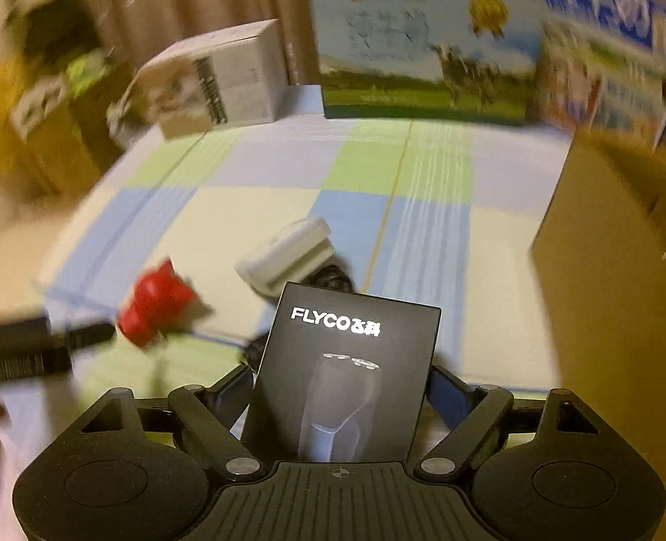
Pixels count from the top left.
> How do the spot at (383, 156) and the spot at (179, 317) compare, which is closer to the camera? Format: JSON
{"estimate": "spot at (179, 317)"}
> I'd like the distance from the camera to the spot at (242, 129). Give it in millimeters. Format: JSON
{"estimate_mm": 431}
> Depth check: is the spot at (358, 422) in front of the spot at (336, 191) from the camera's point of view? Format: JSON
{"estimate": true}
> Compute the depth of the spot at (519, 86) in camera coordinates. Give it in millimeters. Format: JSON
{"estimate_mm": 327}
> Can you tell how far the spot at (521, 184) is from the camera in millimeters? Format: JSON
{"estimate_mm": 311}
> Between the spot at (519, 86) and the spot at (179, 317), how far is it in millimeters? Format: JSON
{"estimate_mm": 457}
> What is the distance between the spot at (336, 191) and the spot at (521, 184), measured point to point in millimeters? Format: JSON
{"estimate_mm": 200}
